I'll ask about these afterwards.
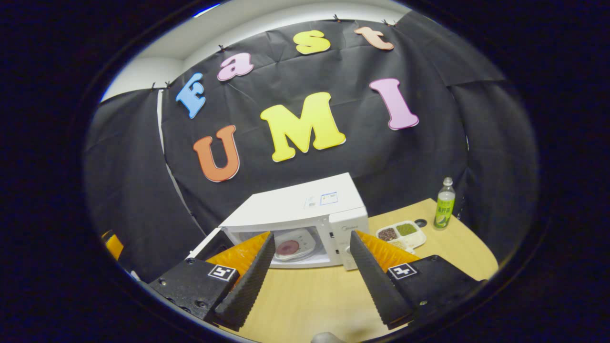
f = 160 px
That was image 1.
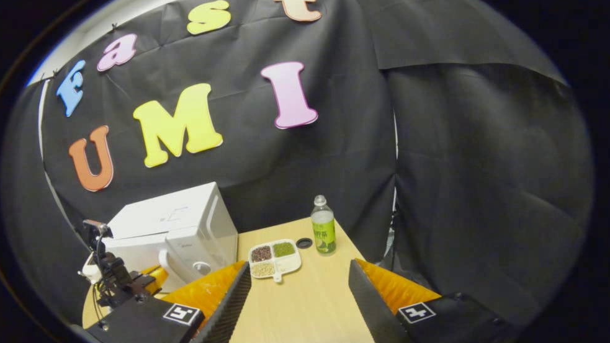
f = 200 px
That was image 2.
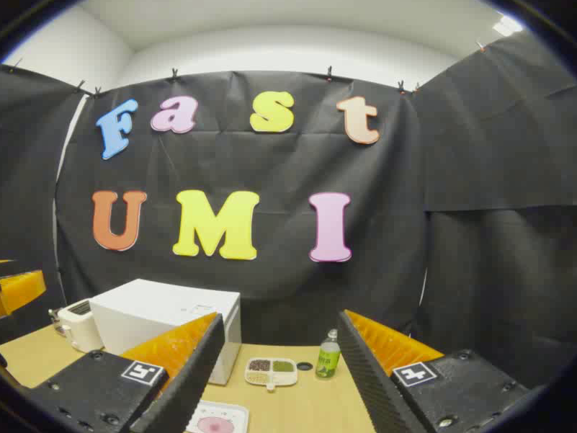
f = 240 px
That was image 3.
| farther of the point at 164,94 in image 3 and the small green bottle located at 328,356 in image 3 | point at 164,94 in image 3 |
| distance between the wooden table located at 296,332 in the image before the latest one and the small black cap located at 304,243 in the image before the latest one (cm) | 33.8 |
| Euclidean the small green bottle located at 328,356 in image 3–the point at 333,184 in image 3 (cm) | 71.8 |
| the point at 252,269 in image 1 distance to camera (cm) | 7.6 |
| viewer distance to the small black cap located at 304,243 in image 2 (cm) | 60.5 |
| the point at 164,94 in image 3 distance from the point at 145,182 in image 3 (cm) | 52.6 |
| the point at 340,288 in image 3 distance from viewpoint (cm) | 89.2 |
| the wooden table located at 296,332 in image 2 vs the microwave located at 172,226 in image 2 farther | microwave |
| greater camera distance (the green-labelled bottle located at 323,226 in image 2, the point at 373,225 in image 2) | point at 373,225 in image 2 |
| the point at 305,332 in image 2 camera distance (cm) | 28.9 |
